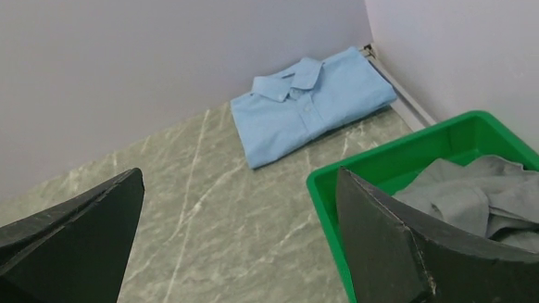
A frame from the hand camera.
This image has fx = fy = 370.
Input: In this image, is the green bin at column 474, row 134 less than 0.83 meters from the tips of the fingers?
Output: yep
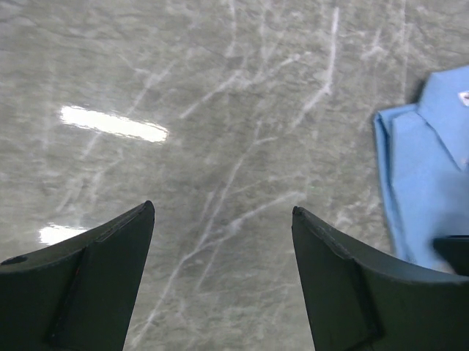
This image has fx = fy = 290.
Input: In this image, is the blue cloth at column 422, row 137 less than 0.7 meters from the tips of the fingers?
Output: yep
